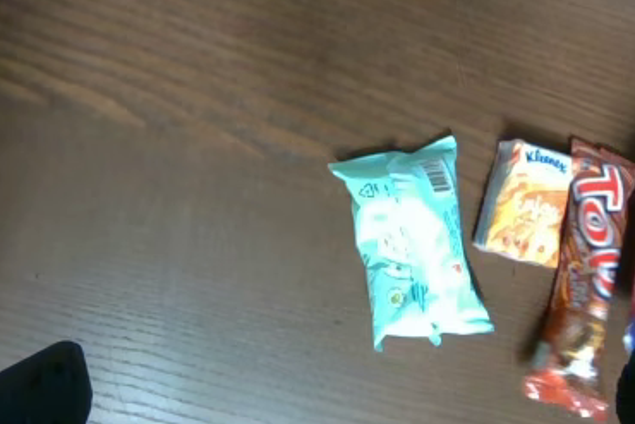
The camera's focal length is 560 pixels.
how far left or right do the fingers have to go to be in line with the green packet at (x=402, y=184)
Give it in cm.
From here, 3.1 centimeters right.
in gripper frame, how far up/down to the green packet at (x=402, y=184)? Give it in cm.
Shift 8.1 centimeters down.
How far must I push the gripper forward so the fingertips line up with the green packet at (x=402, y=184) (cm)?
23.2 centimeters or so.
